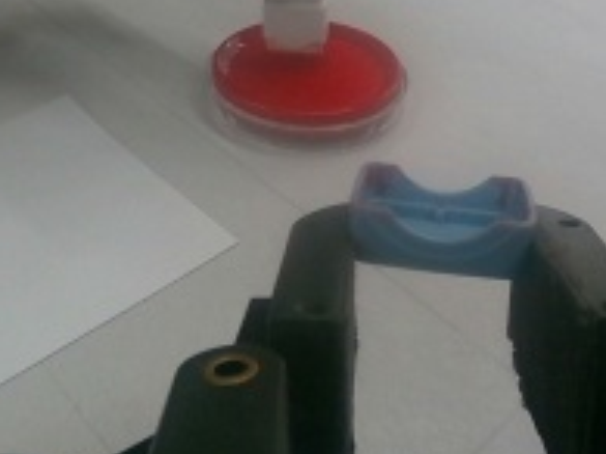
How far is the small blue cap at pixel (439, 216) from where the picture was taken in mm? 81
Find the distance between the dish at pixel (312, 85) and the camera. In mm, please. 263
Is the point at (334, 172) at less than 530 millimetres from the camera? Yes
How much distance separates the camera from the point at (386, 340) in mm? 191
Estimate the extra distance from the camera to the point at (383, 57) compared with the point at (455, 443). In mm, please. 107
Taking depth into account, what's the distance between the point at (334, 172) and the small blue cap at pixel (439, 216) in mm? 166
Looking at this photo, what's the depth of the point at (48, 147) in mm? 251
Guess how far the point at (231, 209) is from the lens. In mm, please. 230
